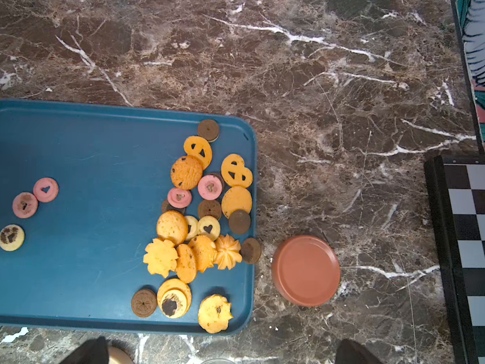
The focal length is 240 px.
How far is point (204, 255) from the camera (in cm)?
28.7
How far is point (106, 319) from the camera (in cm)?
28.8
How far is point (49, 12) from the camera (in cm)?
36.9
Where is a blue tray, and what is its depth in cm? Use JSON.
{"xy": [90, 151], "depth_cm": 32.6}
